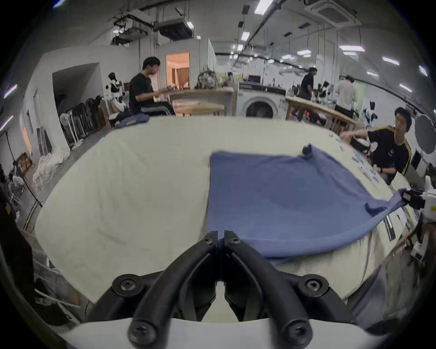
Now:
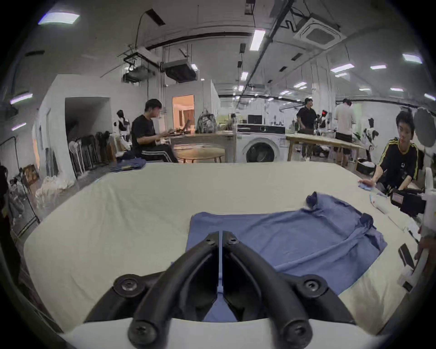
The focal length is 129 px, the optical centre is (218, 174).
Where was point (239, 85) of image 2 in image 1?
[238, 44]
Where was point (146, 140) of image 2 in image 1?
[144, 97]
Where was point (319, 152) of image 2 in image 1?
[316, 120]
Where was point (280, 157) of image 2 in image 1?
[279, 116]
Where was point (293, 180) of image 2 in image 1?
[290, 135]
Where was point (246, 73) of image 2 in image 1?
[247, 34]
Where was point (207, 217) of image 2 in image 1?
[223, 153]
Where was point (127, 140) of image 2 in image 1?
[120, 101]
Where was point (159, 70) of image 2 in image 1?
[152, 29]
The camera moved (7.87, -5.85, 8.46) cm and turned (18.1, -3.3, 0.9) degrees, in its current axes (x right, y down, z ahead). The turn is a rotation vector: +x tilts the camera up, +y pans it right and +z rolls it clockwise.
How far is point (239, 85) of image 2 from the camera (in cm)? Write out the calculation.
In image 1: (238, 44)
Lens distortion: too large to triangulate
Depth by eye ≈ 678.3 cm
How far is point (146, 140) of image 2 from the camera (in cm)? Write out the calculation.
In image 1: (144, 97)
Lens distortion: too large to triangulate
Depth by eye ≈ 139.9 cm
